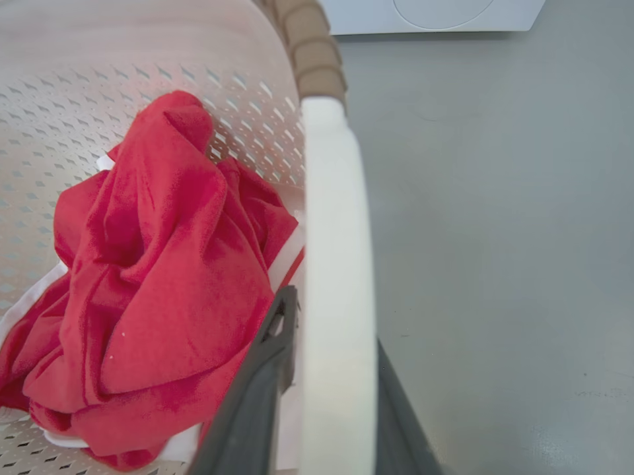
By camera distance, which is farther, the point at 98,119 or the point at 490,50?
the point at 490,50

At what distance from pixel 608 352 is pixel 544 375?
1.23 inches

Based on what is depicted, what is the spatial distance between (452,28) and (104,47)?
0.528ft

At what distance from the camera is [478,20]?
15.9 cm

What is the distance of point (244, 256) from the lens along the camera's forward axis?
118 millimetres

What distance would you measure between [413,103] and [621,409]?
18.9 cm

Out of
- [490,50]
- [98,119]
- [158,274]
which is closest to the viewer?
[158,274]

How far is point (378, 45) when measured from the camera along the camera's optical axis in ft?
0.663

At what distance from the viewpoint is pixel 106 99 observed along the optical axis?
13.5cm

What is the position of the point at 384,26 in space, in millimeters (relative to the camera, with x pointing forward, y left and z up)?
(170, -36, 112)

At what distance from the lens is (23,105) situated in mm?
140

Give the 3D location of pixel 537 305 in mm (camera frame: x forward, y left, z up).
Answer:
(165, -113, -35)

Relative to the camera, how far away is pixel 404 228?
0.612ft

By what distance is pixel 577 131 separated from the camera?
0.560 ft

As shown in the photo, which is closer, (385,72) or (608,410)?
(608,410)

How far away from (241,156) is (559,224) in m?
0.167

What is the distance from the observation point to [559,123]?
174 millimetres

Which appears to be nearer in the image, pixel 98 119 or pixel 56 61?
pixel 56 61

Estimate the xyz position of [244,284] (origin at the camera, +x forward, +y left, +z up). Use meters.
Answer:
(0.111, 0.025, -0.016)

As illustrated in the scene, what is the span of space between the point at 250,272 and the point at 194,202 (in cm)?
3.1

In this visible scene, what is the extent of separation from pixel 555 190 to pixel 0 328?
0.314 meters

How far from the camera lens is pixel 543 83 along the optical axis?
0.583 feet

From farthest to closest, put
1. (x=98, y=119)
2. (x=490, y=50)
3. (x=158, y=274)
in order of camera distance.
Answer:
1. (x=490, y=50)
2. (x=98, y=119)
3. (x=158, y=274)
